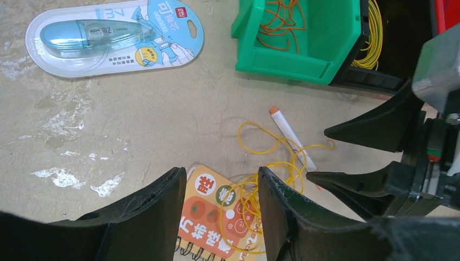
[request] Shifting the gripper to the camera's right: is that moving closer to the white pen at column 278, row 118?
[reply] yes
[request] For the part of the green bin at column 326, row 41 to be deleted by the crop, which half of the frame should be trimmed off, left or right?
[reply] right
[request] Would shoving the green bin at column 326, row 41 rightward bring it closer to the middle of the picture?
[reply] no
